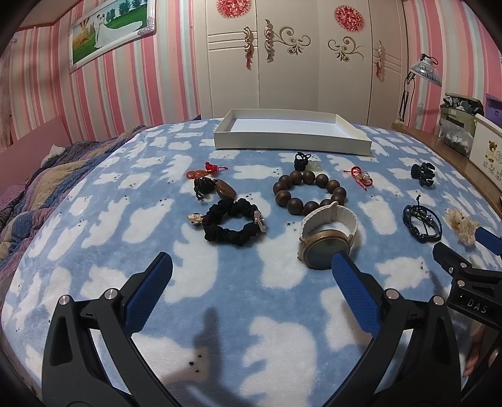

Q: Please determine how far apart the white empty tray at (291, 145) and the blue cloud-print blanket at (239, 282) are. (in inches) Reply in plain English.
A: The segment joining the white empty tray at (291, 145) and the blue cloud-print blanket at (239, 282) has a length of 11.2 in.
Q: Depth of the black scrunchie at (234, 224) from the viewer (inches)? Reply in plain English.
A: The estimated depth of the black scrunchie at (234, 224) from the camera is 8.2 in.
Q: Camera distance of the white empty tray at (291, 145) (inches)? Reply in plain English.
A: From the lens, the white empty tray at (291, 145) is about 14.1 in away.
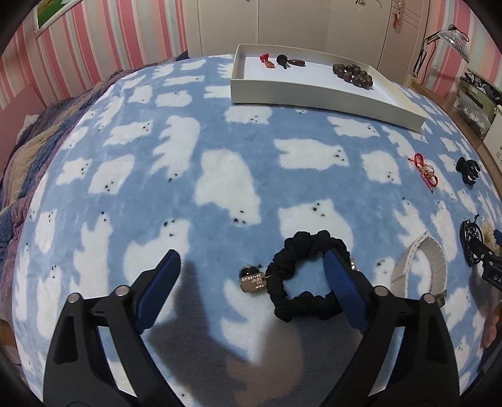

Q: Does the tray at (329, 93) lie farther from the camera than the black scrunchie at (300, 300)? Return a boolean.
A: true
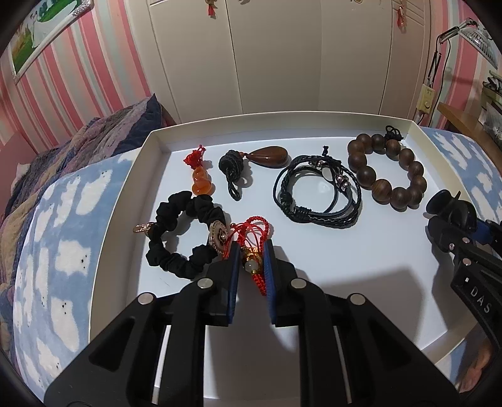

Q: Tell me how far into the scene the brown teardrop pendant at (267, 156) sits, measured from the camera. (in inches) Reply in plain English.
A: The brown teardrop pendant at (267, 156) lies at roughly 6.9 in from the camera.
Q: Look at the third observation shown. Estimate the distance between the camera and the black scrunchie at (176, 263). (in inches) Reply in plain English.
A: The camera sees the black scrunchie at (176, 263) at a depth of 4.6 in.
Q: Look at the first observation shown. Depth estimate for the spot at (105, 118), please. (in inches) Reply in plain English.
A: The depth of the spot at (105, 118) is 64.3 in.
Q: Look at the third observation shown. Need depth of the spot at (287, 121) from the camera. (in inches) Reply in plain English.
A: The distance between the lens and the spot at (287, 121) is 7.4 in.
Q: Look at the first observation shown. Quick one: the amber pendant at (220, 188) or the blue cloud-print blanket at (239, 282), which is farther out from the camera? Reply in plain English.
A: From the camera's viewpoint, the farther of the blue cloud-print blanket at (239, 282) and the amber pendant at (220, 188) is the amber pendant.
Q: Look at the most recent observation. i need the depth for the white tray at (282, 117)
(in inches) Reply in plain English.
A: The distance between the camera and the white tray at (282, 117) comes out to 7.2 in.
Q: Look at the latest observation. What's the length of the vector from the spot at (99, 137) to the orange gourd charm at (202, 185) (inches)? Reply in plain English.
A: The Euclidean distance from the spot at (99, 137) to the orange gourd charm at (202, 185) measures 41.6 in.
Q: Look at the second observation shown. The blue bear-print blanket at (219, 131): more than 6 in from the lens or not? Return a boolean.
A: true
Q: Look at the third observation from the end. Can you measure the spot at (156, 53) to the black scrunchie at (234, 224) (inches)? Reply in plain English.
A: The segment joining the spot at (156, 53) and the black scrunchie at (234, 224) has a length of 79.5 in.
